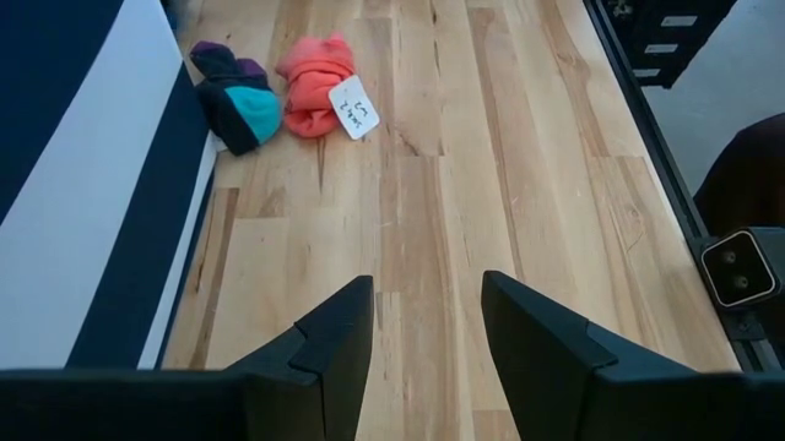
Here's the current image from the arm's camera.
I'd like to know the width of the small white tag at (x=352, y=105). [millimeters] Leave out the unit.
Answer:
32
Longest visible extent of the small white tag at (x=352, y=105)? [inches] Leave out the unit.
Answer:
1.9
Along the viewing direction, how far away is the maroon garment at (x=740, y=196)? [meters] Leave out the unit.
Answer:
0.512
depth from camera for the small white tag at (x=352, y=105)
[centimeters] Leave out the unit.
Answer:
35.9
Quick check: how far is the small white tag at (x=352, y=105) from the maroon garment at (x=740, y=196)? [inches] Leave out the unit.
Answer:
20.3
